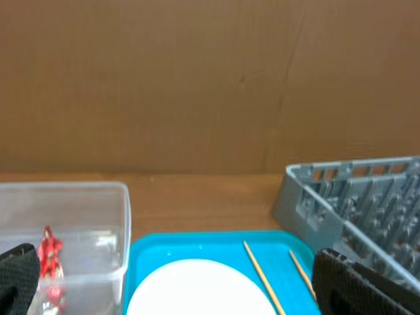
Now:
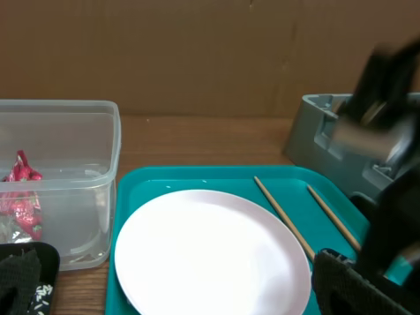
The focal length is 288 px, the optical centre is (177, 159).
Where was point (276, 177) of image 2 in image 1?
[262, 242]
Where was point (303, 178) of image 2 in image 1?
[285, 243]
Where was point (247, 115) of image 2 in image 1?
[241, 172]
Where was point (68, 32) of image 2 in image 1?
[85, 107]
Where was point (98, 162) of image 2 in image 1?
[110, 229]
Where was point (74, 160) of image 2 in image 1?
[90, 228]
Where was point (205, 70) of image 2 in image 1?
[203, 136]
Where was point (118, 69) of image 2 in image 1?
[127, 136]
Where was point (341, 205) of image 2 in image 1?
hidden
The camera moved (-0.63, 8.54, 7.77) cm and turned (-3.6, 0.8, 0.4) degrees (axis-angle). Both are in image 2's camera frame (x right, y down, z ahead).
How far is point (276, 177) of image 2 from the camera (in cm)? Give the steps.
Match in image 1: (262, 242)
Lens distortion: small
With the camera's turn undone = (262, 242) rotated by (3.6, -0.8, -0.4) degrees = (257, 222)
Disparity in y = 222 - 177 = 45 px
Pixels from centre = 222 - 159 = 63 px
Depth = (focal length · move down - pixels from centre · move ahead) / disparity = (288 · 8.54 - 63 · 7.77) / 45 = (2459.52 - 489.51) / 45 = 1970.01 / 45 = 43.8 cm
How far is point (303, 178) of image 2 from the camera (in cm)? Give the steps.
Match in image 1: (285, 243)
Lens distortion: small
With the camera's turn undone = (285, 243) rotated by (3.6, -0.8, -0.4) degrees = (279, 223)
Disparity in y = 223 - 178 = 45 px
Pixels from centre = 223 - 159 = 64 px
Depth = (focal length · move down - pixels from centre · move ahead) / disparity = (288 · 8.54 - 64 · 7.77) / 45 = (2459.52 - 497.28) / 45 = 1962.24 / 45 = 43.6 cm
